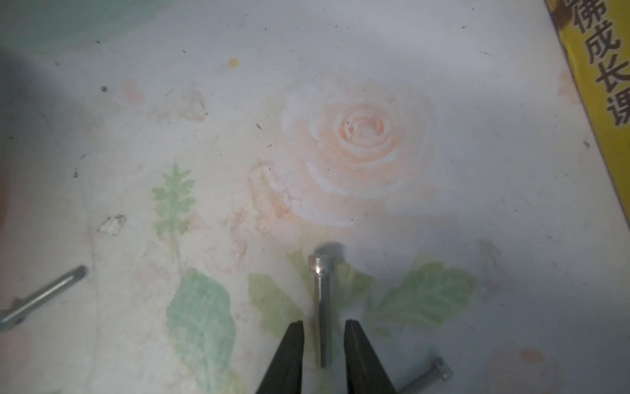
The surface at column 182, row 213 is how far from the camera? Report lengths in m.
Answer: About 0.117 meters.
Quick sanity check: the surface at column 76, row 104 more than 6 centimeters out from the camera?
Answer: Yes.
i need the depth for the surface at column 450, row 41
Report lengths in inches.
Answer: About 5.9 inches.
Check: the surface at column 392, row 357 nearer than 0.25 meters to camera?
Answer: Yes.
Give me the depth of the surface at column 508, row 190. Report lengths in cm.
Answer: About 13.3 centimeters.
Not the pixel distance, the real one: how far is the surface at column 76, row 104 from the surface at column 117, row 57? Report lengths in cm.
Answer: About 3.4 centimeters.
